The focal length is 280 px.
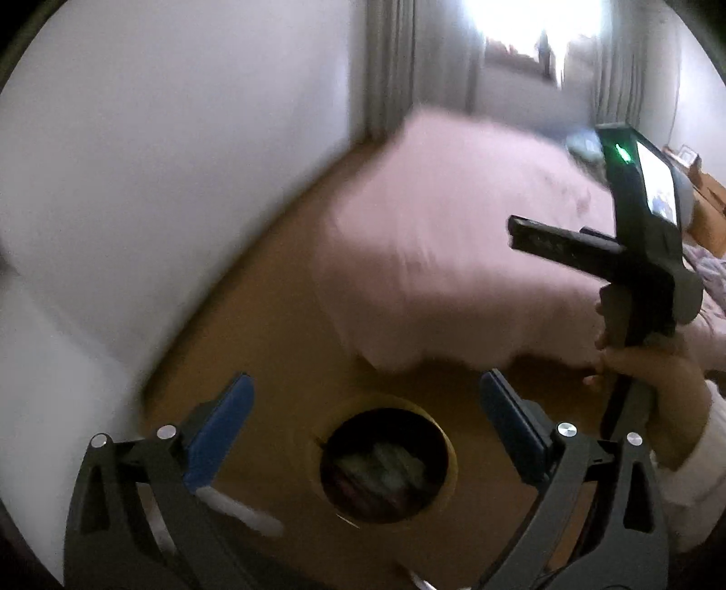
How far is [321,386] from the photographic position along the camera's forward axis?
786mm

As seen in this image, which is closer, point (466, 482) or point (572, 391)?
point (466, 482)

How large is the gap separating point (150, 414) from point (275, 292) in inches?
25.76

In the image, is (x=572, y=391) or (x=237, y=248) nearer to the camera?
(x=572, y=391)

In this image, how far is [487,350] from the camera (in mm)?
594

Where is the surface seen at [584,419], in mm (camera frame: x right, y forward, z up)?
(689, 605, -384)

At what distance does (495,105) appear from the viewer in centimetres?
175.9

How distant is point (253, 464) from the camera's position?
2.019ft

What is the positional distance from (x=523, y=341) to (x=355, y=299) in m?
0.402

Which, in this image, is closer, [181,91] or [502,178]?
[181,91]

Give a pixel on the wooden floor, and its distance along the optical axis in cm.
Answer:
(272, 317), 95.4 cm

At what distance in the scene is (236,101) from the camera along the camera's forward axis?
774 mm

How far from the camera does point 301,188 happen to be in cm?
153.9

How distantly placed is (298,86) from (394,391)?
57.47 inches

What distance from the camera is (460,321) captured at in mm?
551

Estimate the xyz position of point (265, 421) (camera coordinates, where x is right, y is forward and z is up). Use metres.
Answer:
(-0.279, 0.703, -0.355)

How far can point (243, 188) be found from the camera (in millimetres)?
1029

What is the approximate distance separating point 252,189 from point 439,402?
1.095 meters
